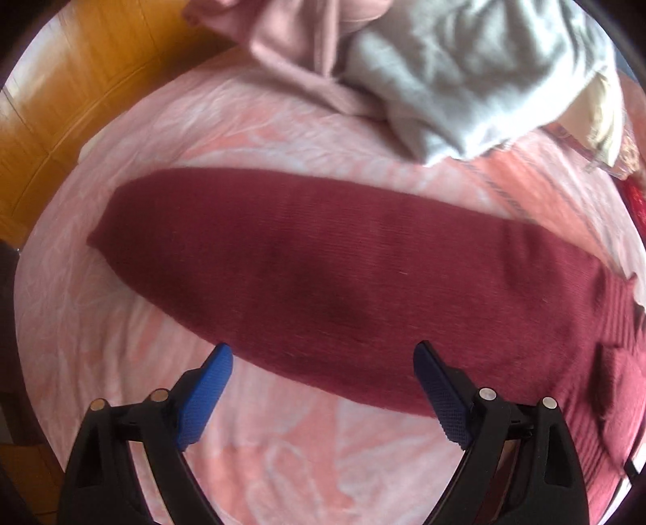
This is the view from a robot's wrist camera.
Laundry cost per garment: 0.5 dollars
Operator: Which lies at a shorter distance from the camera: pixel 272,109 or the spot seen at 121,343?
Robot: the spot seen at 121,343
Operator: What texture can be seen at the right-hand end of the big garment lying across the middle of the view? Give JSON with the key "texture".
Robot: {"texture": "ribbed knit"}
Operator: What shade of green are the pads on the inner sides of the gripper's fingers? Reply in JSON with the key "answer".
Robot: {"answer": "They are not green; the pads are blue."}
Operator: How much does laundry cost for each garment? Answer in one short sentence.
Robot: Laundry costs 0.5 dollars per garment.
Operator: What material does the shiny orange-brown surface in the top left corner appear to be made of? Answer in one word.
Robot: Wood
